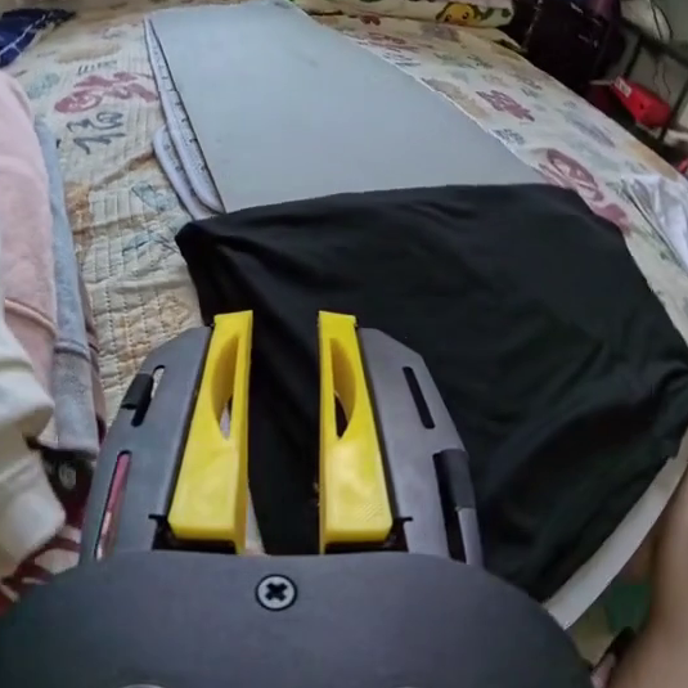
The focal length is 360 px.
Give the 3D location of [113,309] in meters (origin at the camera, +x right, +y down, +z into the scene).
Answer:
(-0.222, -0.031, 0.301)

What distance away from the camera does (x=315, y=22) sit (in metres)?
0.92

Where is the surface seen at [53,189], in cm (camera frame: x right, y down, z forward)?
(-29.1, -15.3, 26.4)

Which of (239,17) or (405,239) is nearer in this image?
(405,239)

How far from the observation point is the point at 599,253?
0.44m

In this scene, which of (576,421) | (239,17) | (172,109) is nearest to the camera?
(576,421)

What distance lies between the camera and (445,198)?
41.8 cm

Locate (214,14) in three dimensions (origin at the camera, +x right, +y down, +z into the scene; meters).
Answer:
(-0.411, -1.155, 0.874)

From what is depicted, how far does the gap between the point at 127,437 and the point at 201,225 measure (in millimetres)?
304

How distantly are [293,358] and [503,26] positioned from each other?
2166 mm

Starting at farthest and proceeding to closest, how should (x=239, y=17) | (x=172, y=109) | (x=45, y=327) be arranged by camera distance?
(x=239, y=17) > (x=172, y=109) > (x=45, y=327)

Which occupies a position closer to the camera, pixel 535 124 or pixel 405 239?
pixel 405 239

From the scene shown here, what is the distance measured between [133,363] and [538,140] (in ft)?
2.97

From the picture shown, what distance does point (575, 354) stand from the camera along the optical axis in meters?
0.34

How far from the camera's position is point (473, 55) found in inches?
41.08

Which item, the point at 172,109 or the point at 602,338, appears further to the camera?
the point at 172,109

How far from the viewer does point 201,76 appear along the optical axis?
21.45 inches

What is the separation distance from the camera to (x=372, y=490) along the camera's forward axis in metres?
0.07

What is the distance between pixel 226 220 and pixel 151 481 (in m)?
0.32

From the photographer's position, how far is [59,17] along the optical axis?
2.824 feet

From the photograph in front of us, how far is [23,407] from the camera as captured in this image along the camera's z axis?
9.0 cm

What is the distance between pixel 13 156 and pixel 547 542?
0.52 m

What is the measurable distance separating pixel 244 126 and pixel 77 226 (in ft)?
0.92
